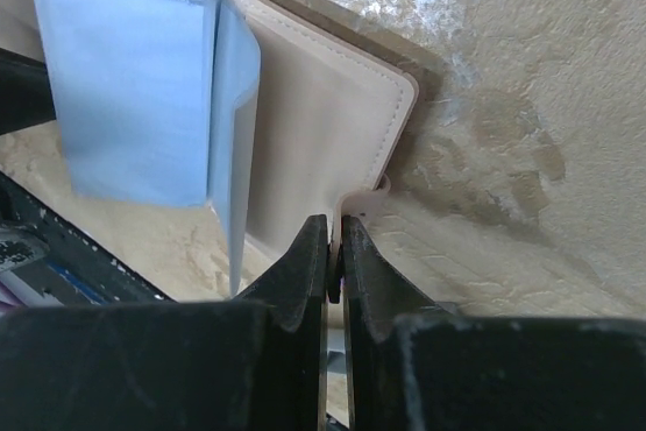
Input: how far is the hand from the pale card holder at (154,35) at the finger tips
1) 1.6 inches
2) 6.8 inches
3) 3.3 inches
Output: 3
